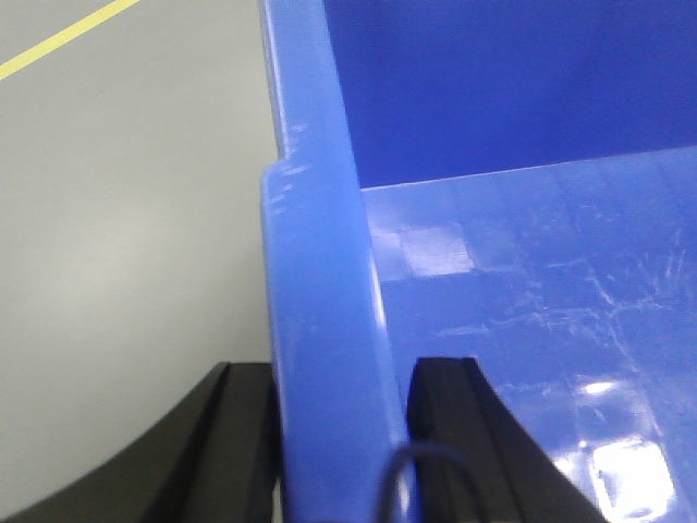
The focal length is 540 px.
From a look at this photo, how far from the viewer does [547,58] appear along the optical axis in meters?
0.248

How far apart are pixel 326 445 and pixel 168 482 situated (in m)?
0.025

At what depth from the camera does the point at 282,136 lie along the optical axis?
0.115 m

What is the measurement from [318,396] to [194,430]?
2.0 centimetres

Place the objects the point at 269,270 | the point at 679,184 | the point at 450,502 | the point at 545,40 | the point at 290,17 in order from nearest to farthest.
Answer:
the point at 450,502, the point at 269,270, the point at 290,17, the point at 545,40, the point at 679,184

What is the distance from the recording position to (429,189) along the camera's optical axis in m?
0.318

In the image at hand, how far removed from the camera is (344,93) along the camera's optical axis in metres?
0.237

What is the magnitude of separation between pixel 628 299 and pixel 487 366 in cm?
8.7

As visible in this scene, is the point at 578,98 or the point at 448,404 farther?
the point at 578,98

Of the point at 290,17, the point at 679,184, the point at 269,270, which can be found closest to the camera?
the point at 269,270

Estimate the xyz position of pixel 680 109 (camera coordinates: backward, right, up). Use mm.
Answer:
(-293, 186, 71)

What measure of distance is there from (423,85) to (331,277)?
0.570 feet

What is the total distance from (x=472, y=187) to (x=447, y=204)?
0.062 ft

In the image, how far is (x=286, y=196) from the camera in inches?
4.18

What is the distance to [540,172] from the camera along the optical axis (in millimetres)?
322

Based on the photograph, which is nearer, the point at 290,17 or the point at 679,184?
the point at 290,17

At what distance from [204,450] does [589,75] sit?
0.254 meters

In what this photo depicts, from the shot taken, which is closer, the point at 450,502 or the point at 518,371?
the point at 450,502

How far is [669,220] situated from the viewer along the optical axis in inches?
12.09

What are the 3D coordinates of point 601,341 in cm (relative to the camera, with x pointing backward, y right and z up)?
(-27.4, 13.4, -5.1)

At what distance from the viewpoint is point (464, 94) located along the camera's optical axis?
25.9 centimetres

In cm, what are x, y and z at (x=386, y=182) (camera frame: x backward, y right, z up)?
(-31.4, 2.9, 3.4)

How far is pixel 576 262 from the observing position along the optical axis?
0.966ft
